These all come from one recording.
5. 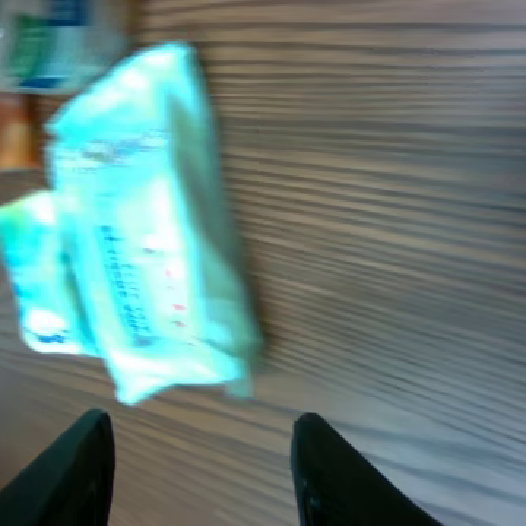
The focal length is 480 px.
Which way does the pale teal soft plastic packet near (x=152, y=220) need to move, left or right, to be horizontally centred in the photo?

Right

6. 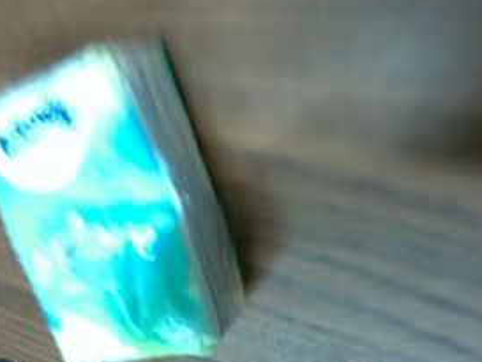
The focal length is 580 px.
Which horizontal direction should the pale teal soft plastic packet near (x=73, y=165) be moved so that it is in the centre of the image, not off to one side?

Right

